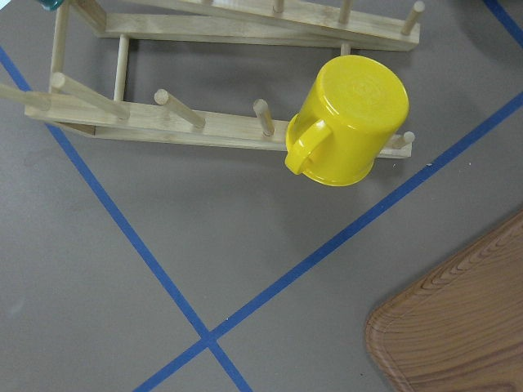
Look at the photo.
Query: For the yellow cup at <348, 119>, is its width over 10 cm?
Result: no
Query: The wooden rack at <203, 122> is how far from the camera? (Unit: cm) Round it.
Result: 30
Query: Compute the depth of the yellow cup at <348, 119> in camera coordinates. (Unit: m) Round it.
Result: 0.24
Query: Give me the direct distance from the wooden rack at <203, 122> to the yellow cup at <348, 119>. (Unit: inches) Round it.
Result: 5
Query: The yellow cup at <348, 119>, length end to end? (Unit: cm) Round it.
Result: 9
